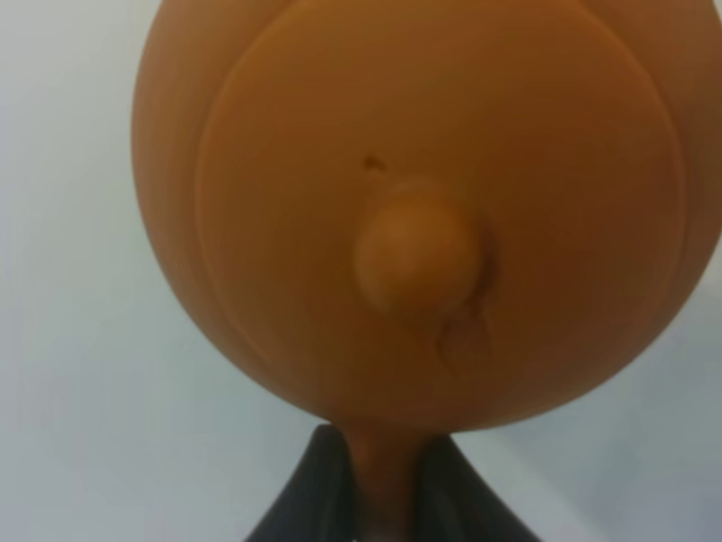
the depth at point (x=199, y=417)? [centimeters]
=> ~24.5 cm
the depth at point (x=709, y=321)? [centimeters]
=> ~19.3 cm
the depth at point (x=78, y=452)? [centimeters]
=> ~24.4 cm
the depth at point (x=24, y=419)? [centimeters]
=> ~24.1 cm
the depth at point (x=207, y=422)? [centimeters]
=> ~24.6 cm
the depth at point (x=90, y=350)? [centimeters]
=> ~23.7 cm
